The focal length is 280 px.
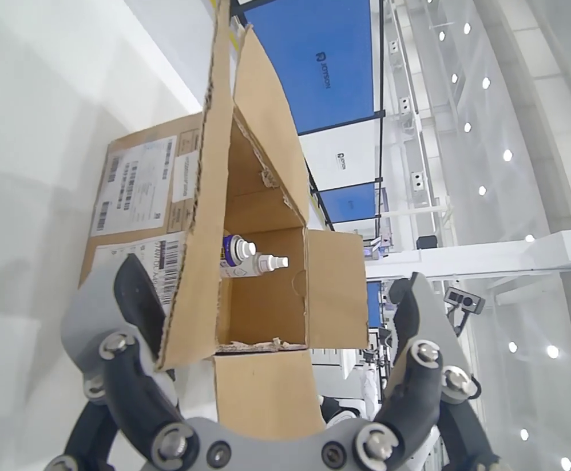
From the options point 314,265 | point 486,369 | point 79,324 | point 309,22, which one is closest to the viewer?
point 79,324

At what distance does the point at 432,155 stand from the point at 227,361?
284.80 inches

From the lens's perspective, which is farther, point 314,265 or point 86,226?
point 314,265

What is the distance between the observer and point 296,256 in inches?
20.30

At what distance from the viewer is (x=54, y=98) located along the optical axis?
0.262m

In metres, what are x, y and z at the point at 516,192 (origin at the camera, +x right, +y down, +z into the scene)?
(4.171, -0.782, 4.947)

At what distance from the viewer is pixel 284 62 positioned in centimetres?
257.0

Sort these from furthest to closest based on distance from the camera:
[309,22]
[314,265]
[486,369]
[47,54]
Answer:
1. [486,369]
2. [309,22]
3. [314,265]
4. [47,54]

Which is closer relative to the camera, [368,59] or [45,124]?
[45,124]

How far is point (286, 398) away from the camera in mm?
298

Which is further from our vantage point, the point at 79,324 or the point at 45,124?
the point at 45,124

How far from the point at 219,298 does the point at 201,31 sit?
1.987 metres

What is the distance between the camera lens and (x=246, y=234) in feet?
1.844

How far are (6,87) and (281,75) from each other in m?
2.830

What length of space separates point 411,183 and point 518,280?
2841 mm

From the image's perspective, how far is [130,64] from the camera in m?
0.362

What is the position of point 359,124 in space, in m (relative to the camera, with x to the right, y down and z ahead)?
(0.840, -1.257, 3.243)

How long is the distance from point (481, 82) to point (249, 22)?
5.627m

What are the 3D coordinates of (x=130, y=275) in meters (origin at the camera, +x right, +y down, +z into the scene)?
(-0.056, 0.014, 0.095)

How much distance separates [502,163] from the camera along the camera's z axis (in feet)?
17.280

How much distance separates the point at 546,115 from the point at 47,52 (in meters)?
6.271

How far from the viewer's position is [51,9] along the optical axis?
263 mm

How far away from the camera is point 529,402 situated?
459.9cm
